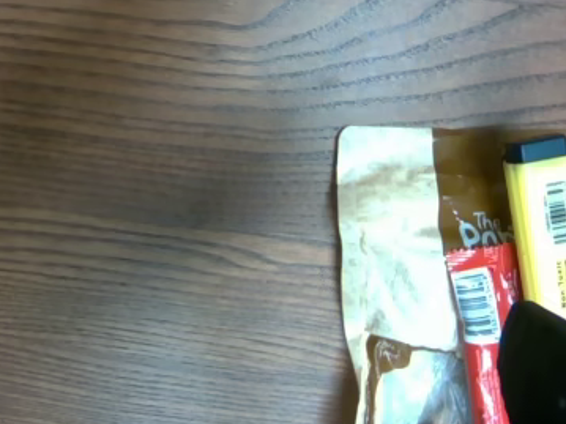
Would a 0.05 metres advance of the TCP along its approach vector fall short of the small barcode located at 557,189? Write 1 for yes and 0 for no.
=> 1
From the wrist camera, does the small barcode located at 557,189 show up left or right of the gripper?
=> Right.
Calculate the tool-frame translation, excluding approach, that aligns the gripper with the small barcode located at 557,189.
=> Right by 0.137 metres, down by 0.032 metres.
